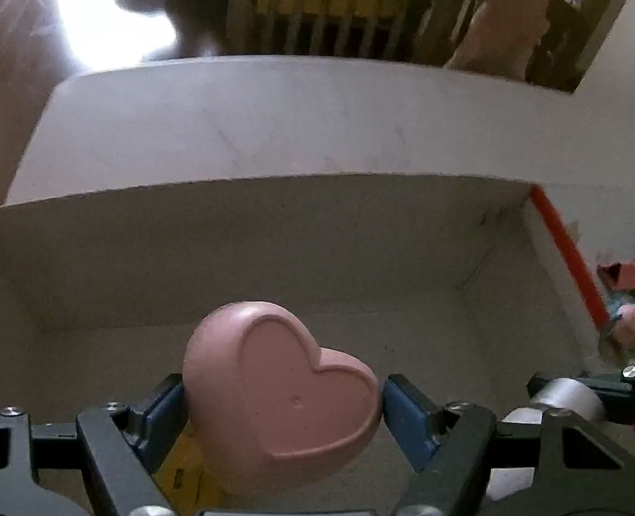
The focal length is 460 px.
Query: the point at (x=237, y=349) vs the point at (x=211, y=19), which is further away
Result: The point at (x=211, y=19) is farther.
Query: Determine the distance from the point at (x=185, y=24) to the point at (x=322, y=220).
Result: Somewhere around 84.2 inches.
Query: Which one is farther, camera-wise: the point at (x=468, y=458) or the point at (x=322, y=220)?
Result: The point at (x=322, y=220) lies farther out.
Query: Of the two, the point at (x=94, y=432) and the point at (x=185, y=24), which one is farther back?
Result: The point at (x=185, y=24) lies farther out.
Query: What's the depth of the point at (x=586, y=513) in this frame?
Result: It's roughly 2.1 inches from the lens.
